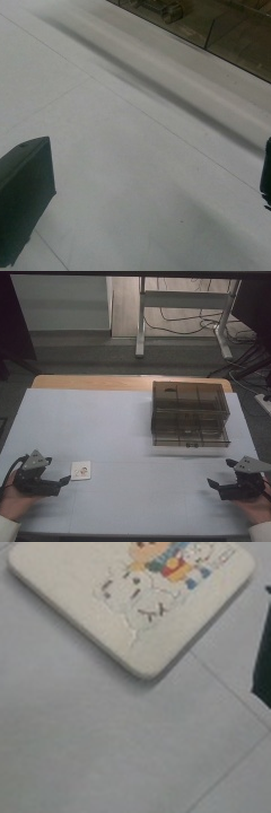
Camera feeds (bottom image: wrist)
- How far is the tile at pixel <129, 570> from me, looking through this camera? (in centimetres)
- Its depth is about 14.9 centimetres.
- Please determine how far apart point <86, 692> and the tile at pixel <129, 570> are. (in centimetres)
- Roughly 4.0 centimetres.
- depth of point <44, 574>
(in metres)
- About 0.142 metres from the camera.
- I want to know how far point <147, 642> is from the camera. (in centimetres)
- 14.1 centimetres or so.
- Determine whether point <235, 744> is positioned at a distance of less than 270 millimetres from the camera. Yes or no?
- yes
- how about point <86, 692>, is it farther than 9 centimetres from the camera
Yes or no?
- yes
